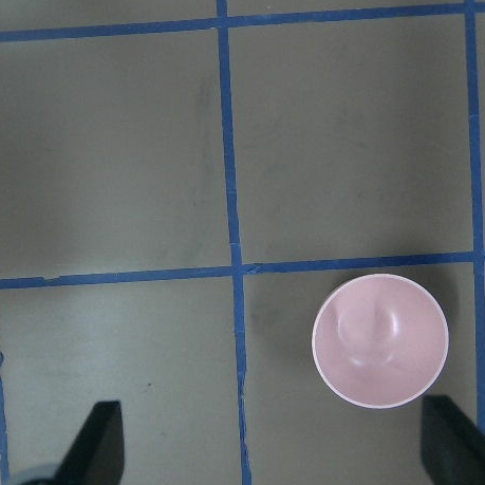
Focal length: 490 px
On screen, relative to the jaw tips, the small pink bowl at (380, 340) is higher.
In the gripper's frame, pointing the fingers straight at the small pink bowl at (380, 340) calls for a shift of 13 cm to the right and 8 cm down.
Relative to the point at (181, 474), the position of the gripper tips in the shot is higher.
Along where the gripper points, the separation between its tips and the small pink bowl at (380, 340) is 31 cm.
